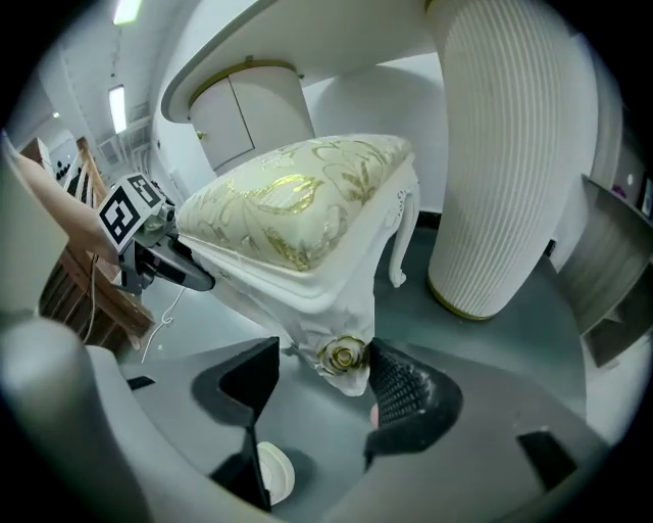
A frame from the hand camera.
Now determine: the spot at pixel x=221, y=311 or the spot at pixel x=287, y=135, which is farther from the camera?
I think the spot at pixel x=221, y=311.
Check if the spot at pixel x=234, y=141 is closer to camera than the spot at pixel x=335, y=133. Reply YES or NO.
YES
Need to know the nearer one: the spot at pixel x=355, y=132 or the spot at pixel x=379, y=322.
Going with the spot at pixel x=379, y=322.
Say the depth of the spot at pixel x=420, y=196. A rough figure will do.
Close to 610 millimetres.
